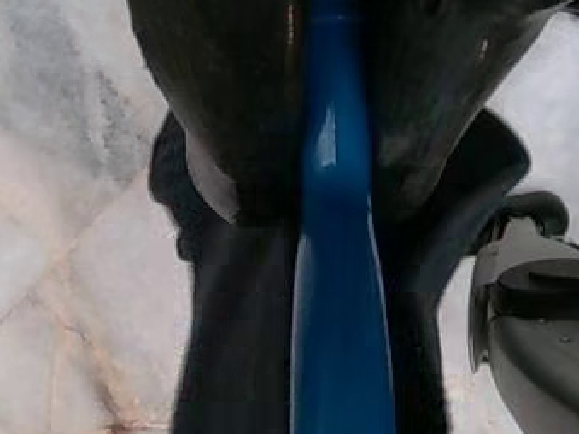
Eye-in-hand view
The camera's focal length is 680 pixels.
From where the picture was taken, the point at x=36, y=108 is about 0.77 m away.
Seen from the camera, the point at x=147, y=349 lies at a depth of 0.84 m.
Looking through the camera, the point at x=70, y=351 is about 0.85 m away.
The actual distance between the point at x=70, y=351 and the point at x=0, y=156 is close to 0.26 m.
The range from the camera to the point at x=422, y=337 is 0.09 m.
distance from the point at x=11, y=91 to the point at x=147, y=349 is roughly 0.35 m
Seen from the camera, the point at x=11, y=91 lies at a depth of 0.77 m.
